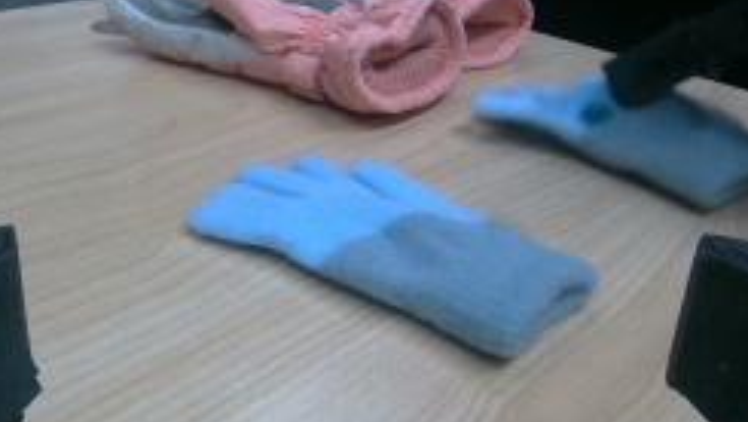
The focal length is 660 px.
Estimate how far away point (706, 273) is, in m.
0.082
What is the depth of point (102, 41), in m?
0.433
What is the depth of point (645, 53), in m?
0.280
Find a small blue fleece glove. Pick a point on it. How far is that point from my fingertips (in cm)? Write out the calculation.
Where the fingertips would meet: at (347, 271), depth ≈ 11.2 cm
Small blue fleece glove: at (361, 224), depth ≈ 22.7 cm
Ahead = object depth - fingertip depth = 22.7 - 11.2 = 11.5 cm
Right of the fingertips ≈ 1.6 cm
Down from the fingertips ≈ -0.9 cm
Straight-line distance = √(ahead² + right² + down²) = √(11.5² + 1.6² + (-0.9)²) = 11.6 cm
